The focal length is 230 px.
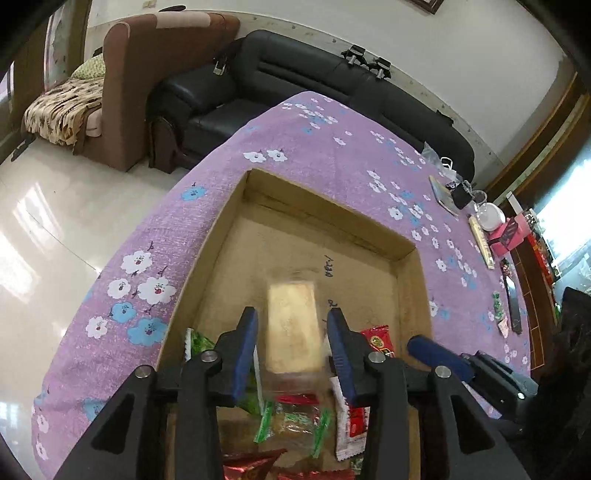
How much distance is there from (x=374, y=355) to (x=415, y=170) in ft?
1.742

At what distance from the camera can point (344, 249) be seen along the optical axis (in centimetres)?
22.8

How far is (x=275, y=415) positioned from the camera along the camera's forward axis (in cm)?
11.3

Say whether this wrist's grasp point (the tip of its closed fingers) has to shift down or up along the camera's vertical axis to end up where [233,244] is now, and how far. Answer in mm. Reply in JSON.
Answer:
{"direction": "up", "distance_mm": 43}

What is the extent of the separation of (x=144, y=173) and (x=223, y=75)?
29.08 inches

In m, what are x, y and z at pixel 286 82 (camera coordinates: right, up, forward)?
(-0.034, 1.003, 1.046)

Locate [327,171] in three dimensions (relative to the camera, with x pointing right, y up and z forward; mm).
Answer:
(49, 115, 295)

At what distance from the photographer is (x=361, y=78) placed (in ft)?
3.222

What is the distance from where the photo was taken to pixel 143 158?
1057 millimetres

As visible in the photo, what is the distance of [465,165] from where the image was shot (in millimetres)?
1147

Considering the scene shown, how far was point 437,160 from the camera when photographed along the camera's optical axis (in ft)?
3.328

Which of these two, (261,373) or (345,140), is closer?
(261,373)

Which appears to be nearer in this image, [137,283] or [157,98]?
[137,283]

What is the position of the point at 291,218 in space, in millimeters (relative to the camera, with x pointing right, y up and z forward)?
(-1, 35, 221)

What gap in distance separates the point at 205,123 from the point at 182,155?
0.237 meters

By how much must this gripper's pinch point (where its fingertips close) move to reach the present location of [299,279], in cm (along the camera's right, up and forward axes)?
(0.7, 1.4, 6.0)

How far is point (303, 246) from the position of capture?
0.210 meters

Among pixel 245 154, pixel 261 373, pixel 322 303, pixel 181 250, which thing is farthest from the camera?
pixel 245 154

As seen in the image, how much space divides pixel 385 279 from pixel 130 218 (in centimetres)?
114.4

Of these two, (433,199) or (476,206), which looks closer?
(433,199)

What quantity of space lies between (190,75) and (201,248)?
1.246 meters

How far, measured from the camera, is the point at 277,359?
4.92 inches

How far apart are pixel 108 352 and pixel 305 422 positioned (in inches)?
5.36

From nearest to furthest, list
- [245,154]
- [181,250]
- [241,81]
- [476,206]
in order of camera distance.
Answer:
[181,250] → [245,154] → [476,206] → [241,81]

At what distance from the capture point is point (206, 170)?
0.711 ft

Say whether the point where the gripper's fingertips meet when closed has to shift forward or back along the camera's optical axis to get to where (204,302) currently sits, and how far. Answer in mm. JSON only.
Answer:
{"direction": "forward", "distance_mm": 21}

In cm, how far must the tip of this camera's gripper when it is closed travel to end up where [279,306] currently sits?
1.8
